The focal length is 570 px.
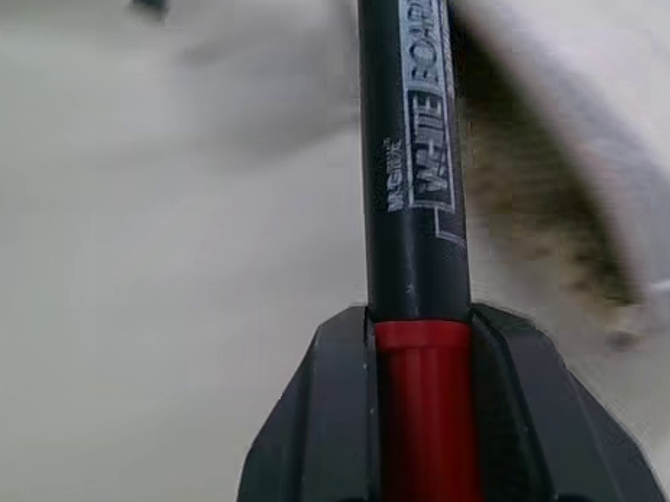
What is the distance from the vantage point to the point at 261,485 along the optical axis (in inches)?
2.45

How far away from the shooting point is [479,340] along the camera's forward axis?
0.083 metres

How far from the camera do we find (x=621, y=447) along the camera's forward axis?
0.201 feet

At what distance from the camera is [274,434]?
2.63 inches

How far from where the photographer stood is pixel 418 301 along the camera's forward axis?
87 millimetres

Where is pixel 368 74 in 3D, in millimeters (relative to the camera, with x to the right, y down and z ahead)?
(6, -32, 104)

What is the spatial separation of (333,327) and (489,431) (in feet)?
0.089

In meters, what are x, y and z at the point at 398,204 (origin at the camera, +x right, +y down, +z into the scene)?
(0.010, -0.007, 0.094)

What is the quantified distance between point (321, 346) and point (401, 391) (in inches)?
0.52

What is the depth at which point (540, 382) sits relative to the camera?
6.8 centimetres

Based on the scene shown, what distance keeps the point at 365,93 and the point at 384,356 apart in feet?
0.158

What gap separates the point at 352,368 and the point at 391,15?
6.7cm

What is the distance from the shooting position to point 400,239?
0.091m

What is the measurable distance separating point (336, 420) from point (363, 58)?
0.070 m

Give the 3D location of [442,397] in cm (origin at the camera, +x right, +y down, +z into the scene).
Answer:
(1.5, 2.1, 8.0)

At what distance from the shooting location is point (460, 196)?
0.320ft

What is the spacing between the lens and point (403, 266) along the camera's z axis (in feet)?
0.294
